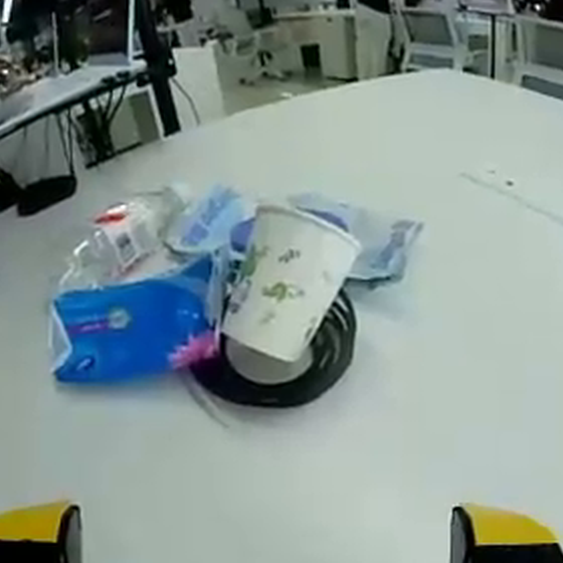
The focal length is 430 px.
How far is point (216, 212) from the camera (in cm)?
40.7
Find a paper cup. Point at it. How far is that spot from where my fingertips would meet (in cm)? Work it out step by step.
Where the fingertips would meet: at (292, 493), depth ≈ 12.8 cm
Paper cup: at (298, 262), depth ≈ 23.2 cm
Ahead = object depth - fingertip depth = 23.2 - 12.8 = 10.4 cm
Right of the fingertips ≈ 1.2 cm
Down from the fingertips ≈ -8.7 cm
Straight-line distance = √(ahead² + right² + down²) = √(10.4² + 1.2² + (-8.7)²) = 13.6 cm
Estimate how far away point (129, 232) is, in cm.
36.1
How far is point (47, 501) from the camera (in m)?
0.22
